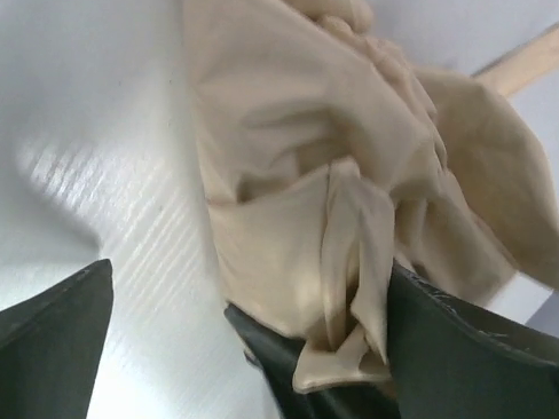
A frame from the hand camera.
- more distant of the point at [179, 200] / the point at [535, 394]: The point at [179, 200].
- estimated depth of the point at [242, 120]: 13.0 cm.
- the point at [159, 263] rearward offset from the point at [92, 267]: 3.9 cm.
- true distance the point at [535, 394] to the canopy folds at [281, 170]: 9.1 cm.
